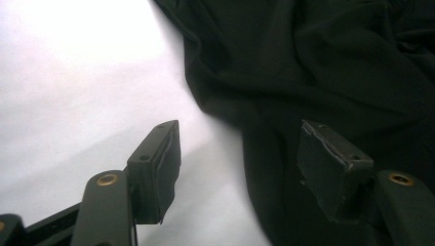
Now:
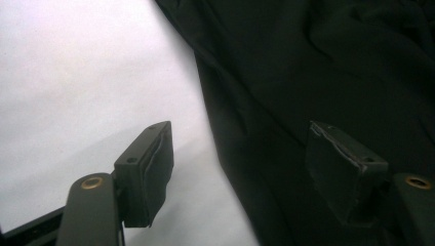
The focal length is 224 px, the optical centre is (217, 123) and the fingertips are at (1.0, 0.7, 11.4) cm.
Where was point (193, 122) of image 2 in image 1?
[184, 125]
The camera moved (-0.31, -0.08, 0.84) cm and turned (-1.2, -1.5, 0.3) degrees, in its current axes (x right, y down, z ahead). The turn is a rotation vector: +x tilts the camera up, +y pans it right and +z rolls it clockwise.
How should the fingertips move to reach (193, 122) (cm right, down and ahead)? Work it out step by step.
Match in image 1: (184, 125)
Lens distortion: small
Without the rotation = (184, 125) rotated by (1.2, 1.5, -0.3) degrees = (190, 120)
Disparity in x = 190 - 193 = -3 px, too small to triangulate
Depth by eye: about 13.2 cm
Right of the camera = (x - centre x) * depth / focal length = (193 - 217) * 13.2 / 224 = -1.4 cm
Down from the camera = (y - centre y) * depth / focal length = (122 - 123) * 13.2 / 224 = -0.1 cm
From the fingertips = (right, down, depth) - fingertips = (-1.4, -0.1, 13.2) - (1.0, 0.7, 11.4) = (-2.4, -0.8, 1.8) cm
Would closing now pinch that exact spot? no
